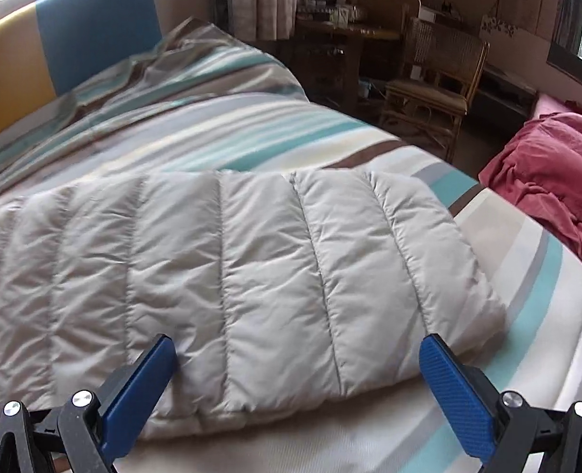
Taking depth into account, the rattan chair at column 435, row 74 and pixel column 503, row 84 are 84.7 centimetres apart.
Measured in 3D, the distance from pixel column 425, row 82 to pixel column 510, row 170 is 103.8 centimetres.
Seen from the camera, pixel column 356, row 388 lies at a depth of 10.6 centimetres.
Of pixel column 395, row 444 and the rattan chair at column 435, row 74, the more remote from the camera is the rattan chair at column 435, row 74.
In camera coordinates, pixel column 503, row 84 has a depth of 146.9 centimetres.
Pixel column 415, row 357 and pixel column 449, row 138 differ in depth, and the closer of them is pixel column 415, row 357.
